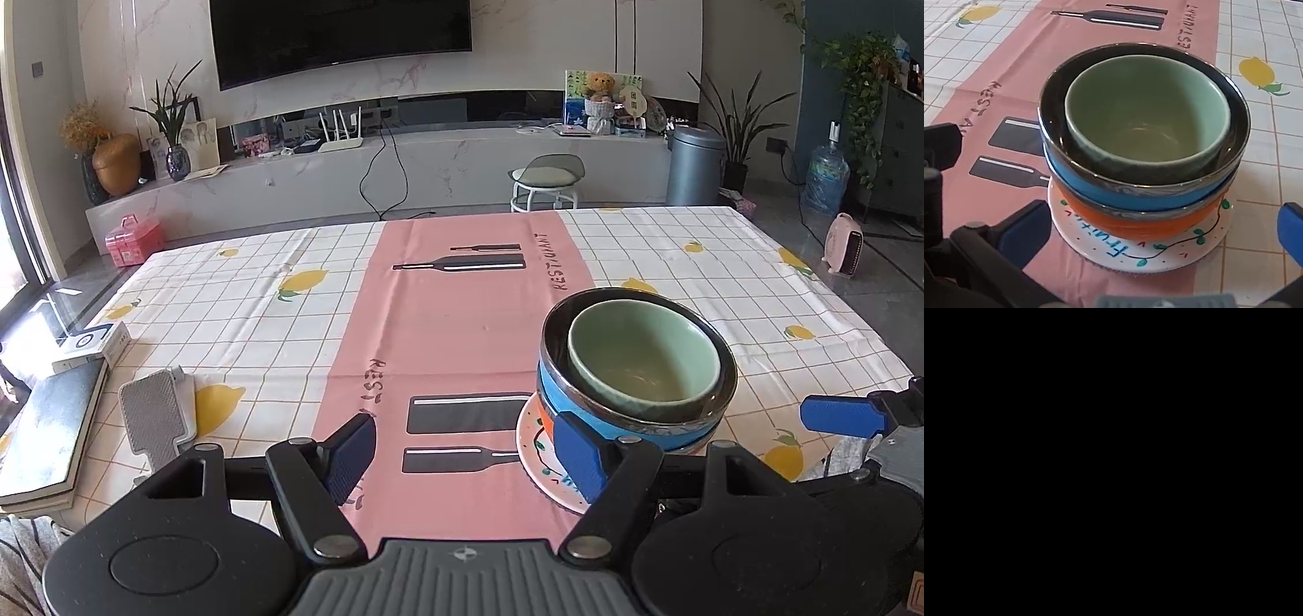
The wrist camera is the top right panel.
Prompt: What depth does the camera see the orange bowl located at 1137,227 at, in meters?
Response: It's about 0.208 meters away.

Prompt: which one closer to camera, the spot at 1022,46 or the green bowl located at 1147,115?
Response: The green bowl located at 1147,115 is closer.

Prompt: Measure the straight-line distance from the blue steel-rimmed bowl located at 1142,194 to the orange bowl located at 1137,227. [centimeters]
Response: About 2.9 centimeters apart.

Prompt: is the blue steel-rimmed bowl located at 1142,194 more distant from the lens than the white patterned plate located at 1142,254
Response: no

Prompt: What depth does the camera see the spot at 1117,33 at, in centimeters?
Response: Maybe 50.0 centimeters.

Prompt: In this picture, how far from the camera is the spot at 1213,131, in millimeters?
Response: 224 millimeters from the camera.

